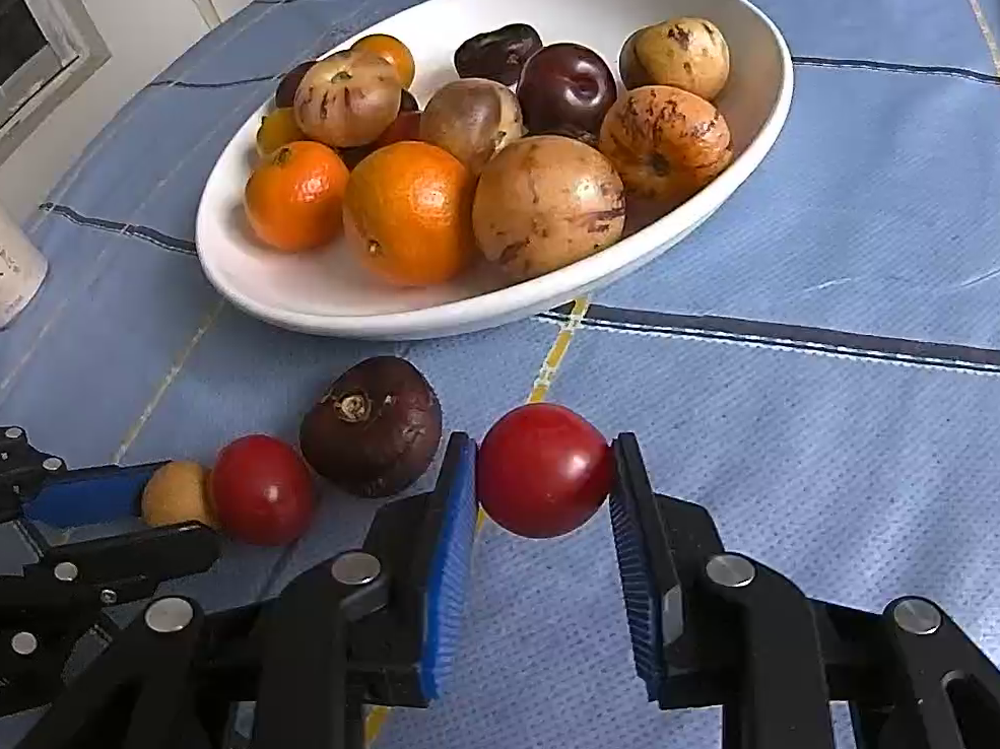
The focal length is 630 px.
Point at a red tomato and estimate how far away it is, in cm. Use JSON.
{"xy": [543, 474], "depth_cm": 11.4}
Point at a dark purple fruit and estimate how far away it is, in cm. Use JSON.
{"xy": [369, 433], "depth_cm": 16.1}
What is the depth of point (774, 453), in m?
0.150
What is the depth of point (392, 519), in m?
0.094
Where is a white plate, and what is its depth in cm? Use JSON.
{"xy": [324, 291], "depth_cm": 21.8}
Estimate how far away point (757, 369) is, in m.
0.168
